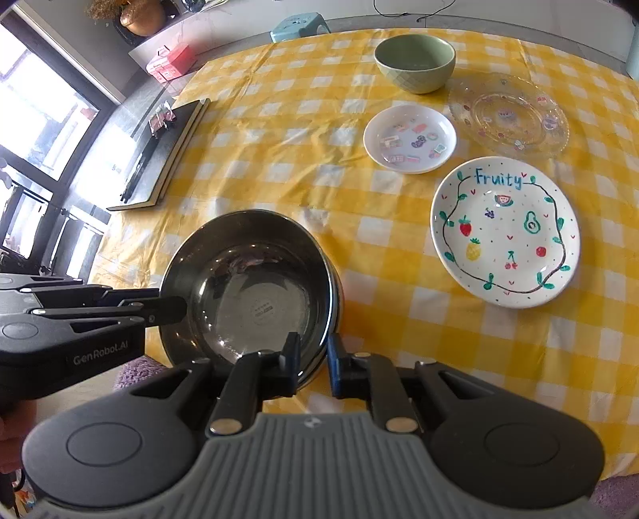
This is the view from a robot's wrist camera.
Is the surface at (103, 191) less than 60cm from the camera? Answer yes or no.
No.
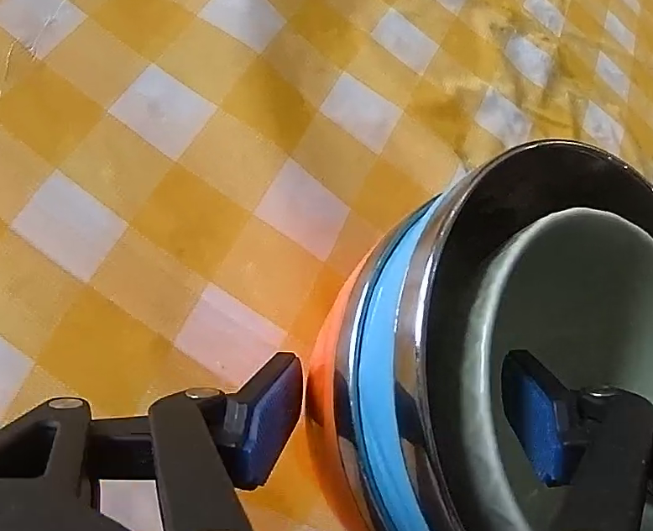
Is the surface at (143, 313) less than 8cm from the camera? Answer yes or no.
No.
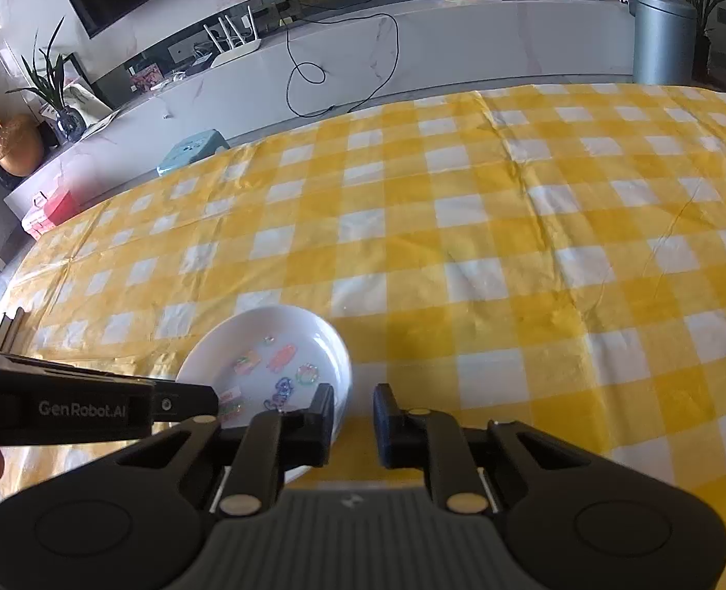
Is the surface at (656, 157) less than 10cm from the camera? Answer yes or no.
No.
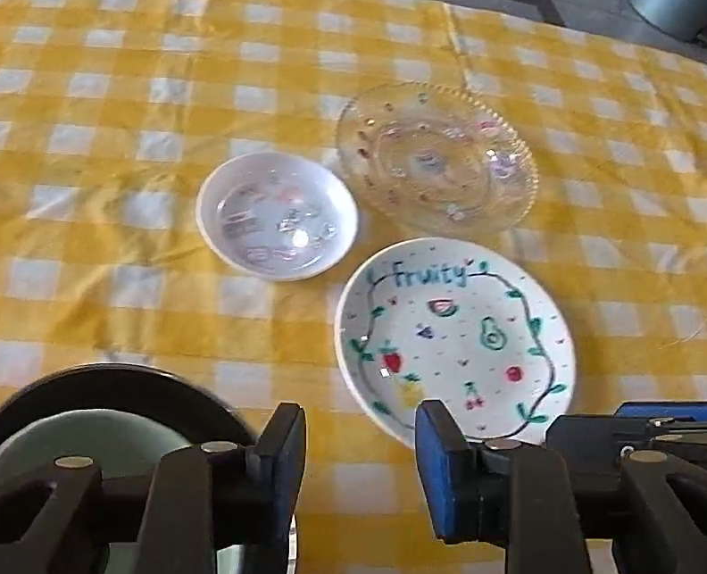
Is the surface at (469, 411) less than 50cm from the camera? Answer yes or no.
Yes.
